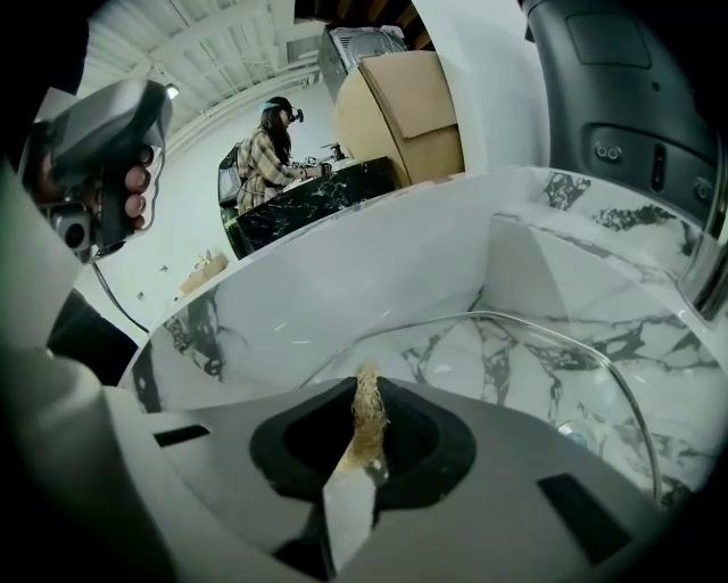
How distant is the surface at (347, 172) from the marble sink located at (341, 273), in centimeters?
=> 48.1 cm.
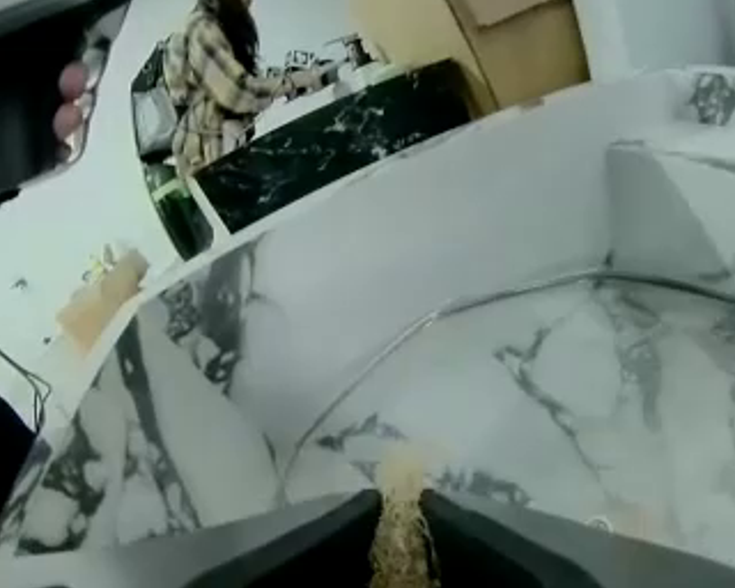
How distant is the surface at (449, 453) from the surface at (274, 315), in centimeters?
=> 14.0 cm.
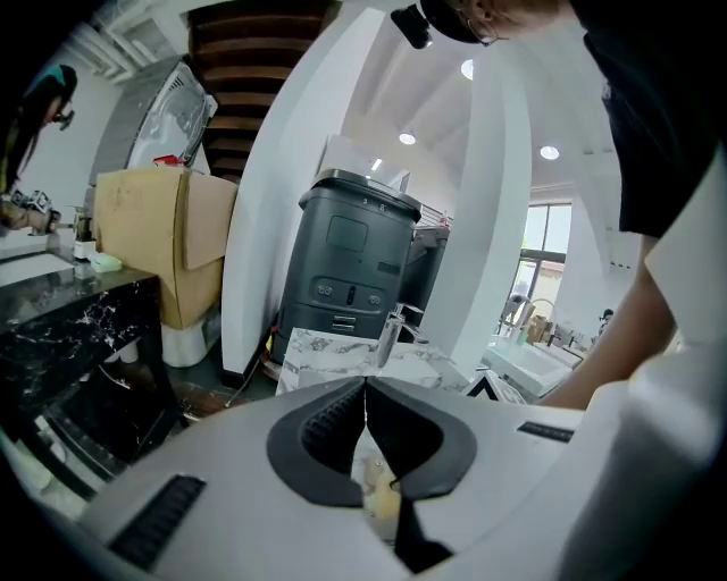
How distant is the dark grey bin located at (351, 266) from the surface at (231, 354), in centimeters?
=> 64.3 cm.
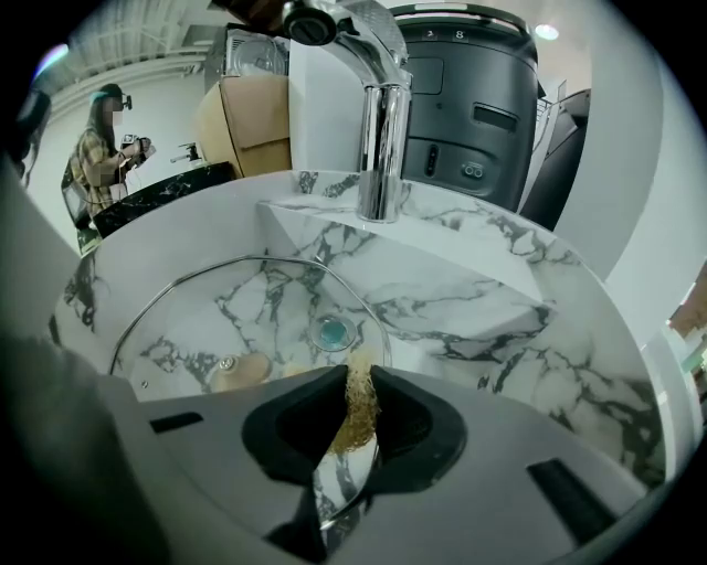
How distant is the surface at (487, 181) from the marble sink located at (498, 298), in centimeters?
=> 43.0 cm.
